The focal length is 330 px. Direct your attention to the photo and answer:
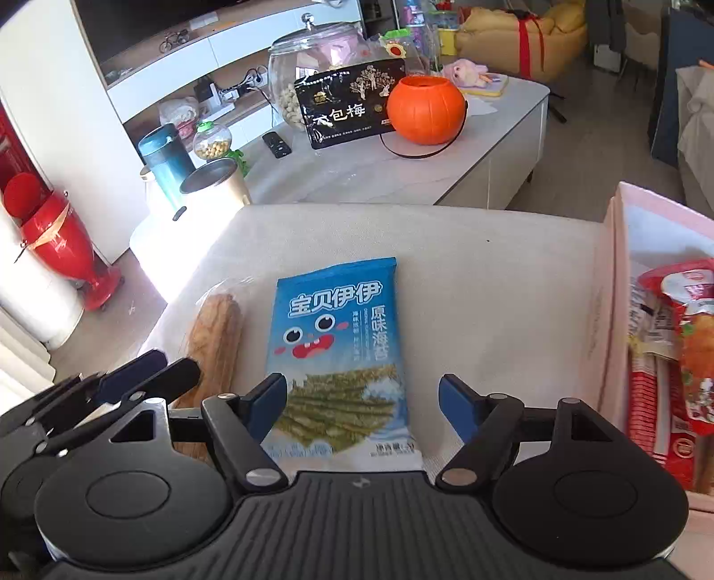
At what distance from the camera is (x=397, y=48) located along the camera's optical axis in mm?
539

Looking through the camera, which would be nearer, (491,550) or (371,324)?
(491,550)

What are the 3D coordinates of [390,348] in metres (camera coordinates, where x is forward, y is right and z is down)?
(0.187, 0.016, 0.027)

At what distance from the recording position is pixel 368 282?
0.224m

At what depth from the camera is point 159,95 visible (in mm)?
1161

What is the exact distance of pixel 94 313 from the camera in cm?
117.0

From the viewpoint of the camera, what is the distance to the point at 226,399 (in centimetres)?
10.0

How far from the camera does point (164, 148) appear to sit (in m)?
0.379

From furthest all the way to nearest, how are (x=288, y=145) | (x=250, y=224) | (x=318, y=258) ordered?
(x=288, y=145)
(x=250, y=224)
(x=318, y=258)

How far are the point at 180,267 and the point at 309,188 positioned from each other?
27.1 centimetres

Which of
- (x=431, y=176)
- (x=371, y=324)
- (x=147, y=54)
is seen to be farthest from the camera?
(x=147, y=54)

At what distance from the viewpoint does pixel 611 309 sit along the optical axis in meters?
0.136

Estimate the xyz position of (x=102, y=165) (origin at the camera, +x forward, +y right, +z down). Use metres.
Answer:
(1.086, -1.187, -0.621)

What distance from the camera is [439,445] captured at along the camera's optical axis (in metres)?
0.165

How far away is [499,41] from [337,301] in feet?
5.603

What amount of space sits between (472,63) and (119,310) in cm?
157.6

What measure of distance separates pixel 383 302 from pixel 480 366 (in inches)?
2.85

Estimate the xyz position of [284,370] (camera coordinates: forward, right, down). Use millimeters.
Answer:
(195, -46, 42)

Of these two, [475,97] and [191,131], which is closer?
[475,97]

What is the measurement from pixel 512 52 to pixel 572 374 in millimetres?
1740

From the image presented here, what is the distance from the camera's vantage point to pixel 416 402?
0.600ft

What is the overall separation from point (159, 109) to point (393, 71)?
1.485 m

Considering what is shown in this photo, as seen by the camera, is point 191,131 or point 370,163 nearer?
point 370,163
